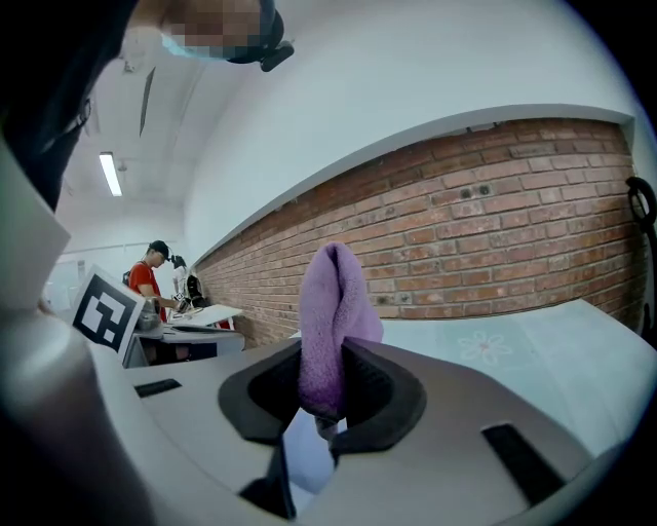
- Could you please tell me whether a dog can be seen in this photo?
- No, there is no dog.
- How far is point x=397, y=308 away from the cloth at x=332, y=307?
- 587 mm
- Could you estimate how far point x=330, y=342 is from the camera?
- 91 mm
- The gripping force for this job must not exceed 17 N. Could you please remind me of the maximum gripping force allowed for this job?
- 17 N
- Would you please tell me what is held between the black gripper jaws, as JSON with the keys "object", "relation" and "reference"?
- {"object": "purple cloth", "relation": "between", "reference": "black gripper jaws"}
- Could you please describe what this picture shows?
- A gripper holds up a fuzzy purple cloth near a pale surface with a flower pattern, with a brick wall behind it and people in the room.
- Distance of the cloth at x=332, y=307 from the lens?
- 102 mm
